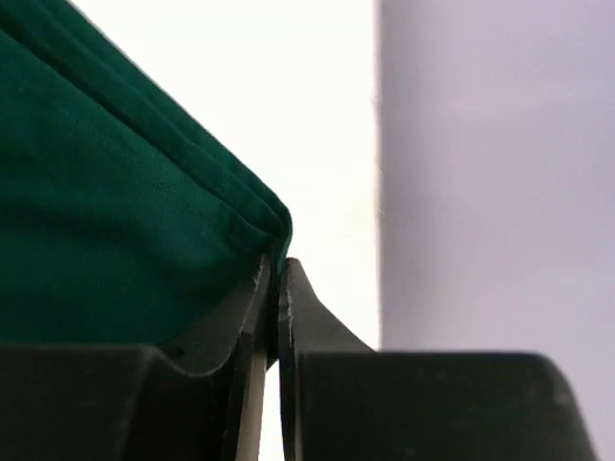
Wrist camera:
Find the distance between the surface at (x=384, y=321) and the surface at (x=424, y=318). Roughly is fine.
5 cm.
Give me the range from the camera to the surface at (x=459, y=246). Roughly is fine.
43 cm.
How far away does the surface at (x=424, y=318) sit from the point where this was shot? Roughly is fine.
46 cm.
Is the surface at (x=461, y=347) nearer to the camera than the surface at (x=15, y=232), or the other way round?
The surface at (x=15, y=232).
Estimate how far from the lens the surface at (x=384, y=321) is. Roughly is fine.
49 cm.
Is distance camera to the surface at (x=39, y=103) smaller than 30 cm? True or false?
True.
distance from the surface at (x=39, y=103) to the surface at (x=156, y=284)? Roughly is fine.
7 cm.
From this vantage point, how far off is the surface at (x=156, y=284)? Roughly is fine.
16 cm.
